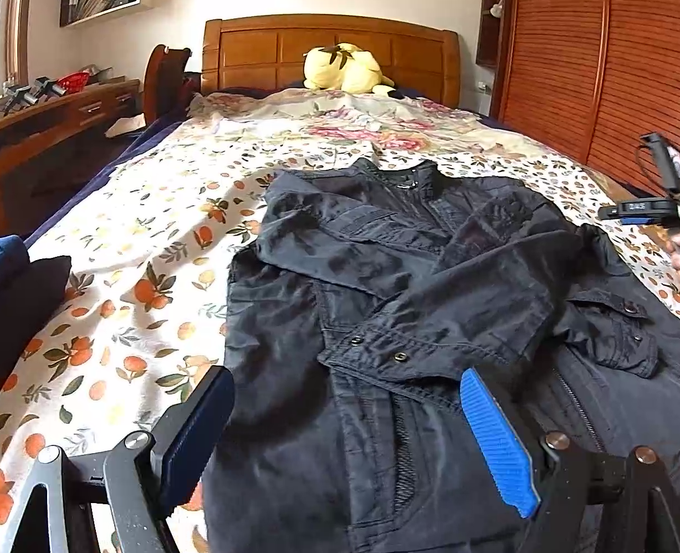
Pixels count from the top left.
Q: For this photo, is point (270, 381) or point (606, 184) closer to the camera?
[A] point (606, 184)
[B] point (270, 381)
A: B
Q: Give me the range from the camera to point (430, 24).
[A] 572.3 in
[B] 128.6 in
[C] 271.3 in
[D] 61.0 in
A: D
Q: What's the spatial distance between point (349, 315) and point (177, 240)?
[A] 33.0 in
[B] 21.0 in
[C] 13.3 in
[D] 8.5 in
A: D
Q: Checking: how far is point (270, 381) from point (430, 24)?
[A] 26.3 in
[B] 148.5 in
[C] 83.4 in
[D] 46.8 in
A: C
